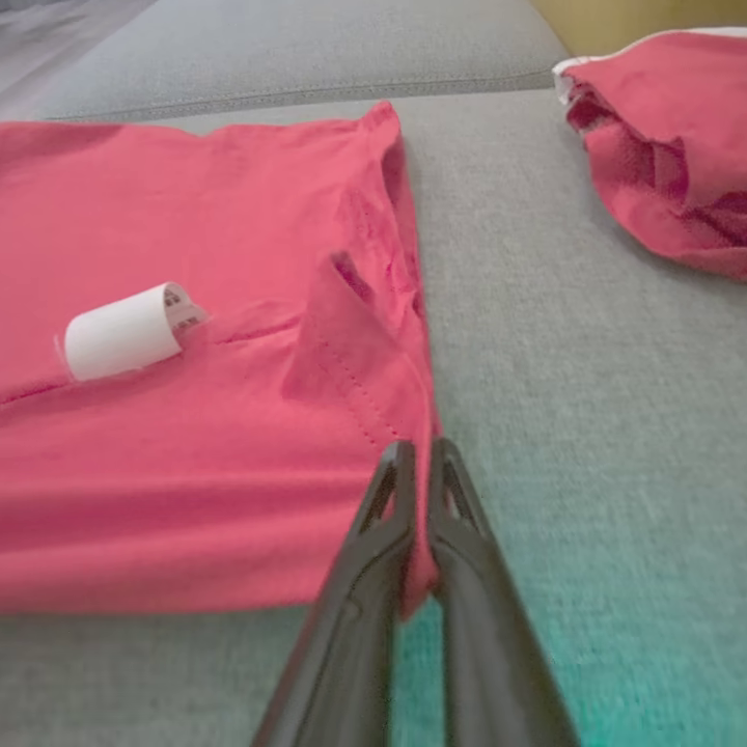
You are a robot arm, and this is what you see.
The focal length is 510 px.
What's the grasp width for the white label (cm)? A rough figure will do.
2 cm
Camera distance of the white label?
Options: 31 cm | 13 cm | 20 cm | 8 cm
13 cm
